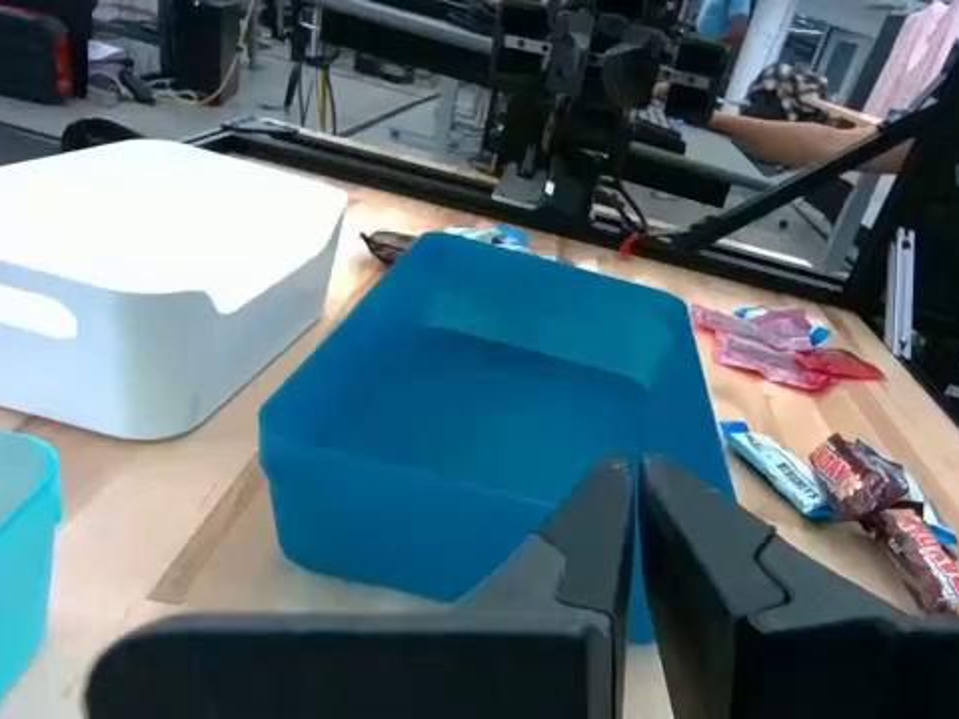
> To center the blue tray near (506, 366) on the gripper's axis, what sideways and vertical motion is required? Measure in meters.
0.059m left / 0.094m down
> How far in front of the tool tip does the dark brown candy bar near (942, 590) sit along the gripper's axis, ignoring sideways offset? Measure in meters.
0.164m
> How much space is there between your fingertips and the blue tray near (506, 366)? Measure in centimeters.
33.2cm
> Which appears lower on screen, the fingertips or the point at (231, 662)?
The point at (231, 662)
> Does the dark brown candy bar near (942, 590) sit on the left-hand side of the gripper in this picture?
No
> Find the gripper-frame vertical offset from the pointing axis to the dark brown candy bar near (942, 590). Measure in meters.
0.157m down
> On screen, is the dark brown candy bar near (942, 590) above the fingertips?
No
